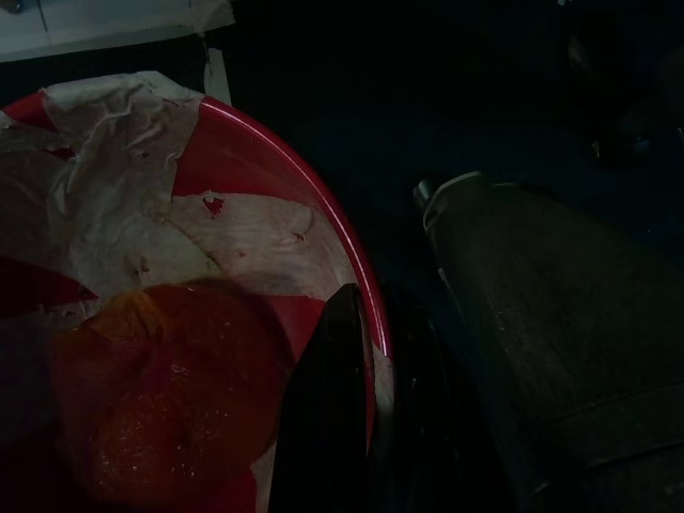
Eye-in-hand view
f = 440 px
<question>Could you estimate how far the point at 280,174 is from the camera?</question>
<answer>Maybe 113 millimetres.</answer>
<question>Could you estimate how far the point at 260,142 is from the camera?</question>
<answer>Maybe 108 millimetres.</answer>
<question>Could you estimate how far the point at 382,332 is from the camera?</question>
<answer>Maybe 82 millimetres.</answer>
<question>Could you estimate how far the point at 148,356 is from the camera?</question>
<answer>Maybe 147 millimetres.</answer>
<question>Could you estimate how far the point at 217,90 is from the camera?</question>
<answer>Maybe 559 millimetres.</answer>
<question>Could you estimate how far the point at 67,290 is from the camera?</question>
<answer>Maybe 152 millimetres.</answer>
